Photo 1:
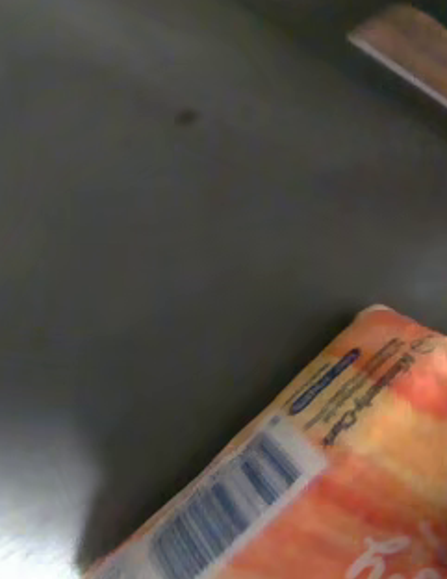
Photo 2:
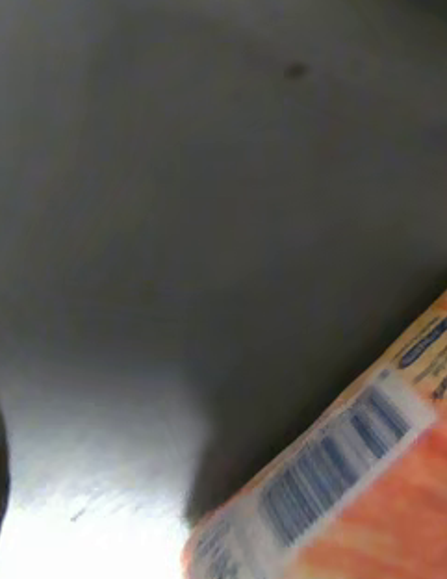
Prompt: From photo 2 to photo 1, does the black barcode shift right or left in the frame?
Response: left

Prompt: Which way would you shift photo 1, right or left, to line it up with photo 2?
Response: right

